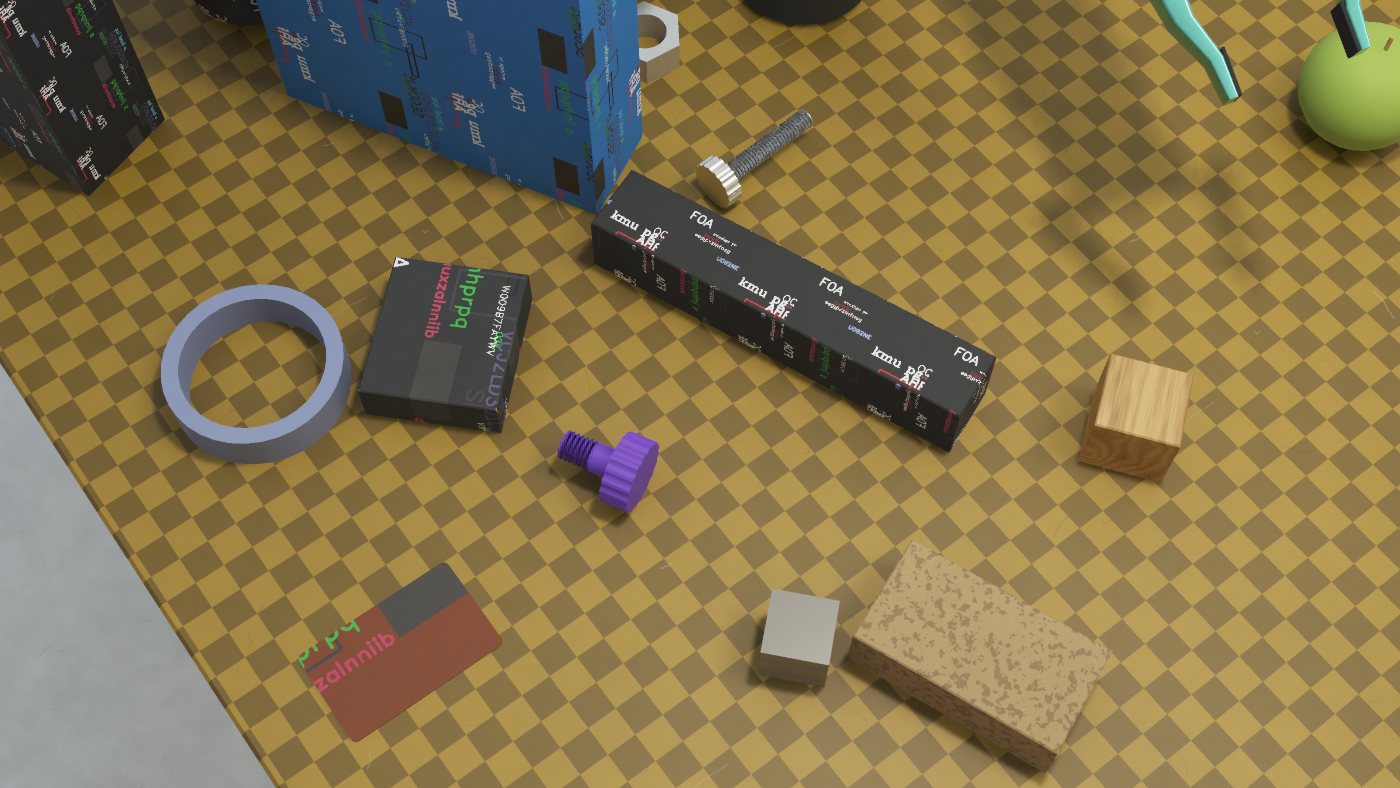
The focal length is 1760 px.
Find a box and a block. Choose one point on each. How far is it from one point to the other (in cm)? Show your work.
Box: at (792, 310), depth ≈ 90.5 cm
Block: at (1136, 418), depth ≈ 87.6 cm
Difference in the image plane ≈ 17.8 cm
Depth difference = 90.5 - 87.6 = 2.9 cm
Total distance = √(difference in the image plane² + depth difference²) = √(17.8² + 2.9²) = 18.0 cm
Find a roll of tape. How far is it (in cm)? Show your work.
Position in the image: (233, 317)
Opposite edges: (175, 414), (339, 332)
Span in the image = √((339 - 175)² + (414 - 332)²) = 183 px
Real span ≈ 9.2 cm
Distance from the camera = focal length · real span / span in the image = 1760 · 9.2 / 183 = 88.5 cm
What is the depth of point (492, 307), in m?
0.92
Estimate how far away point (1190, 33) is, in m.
0.77
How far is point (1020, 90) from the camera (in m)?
1.02
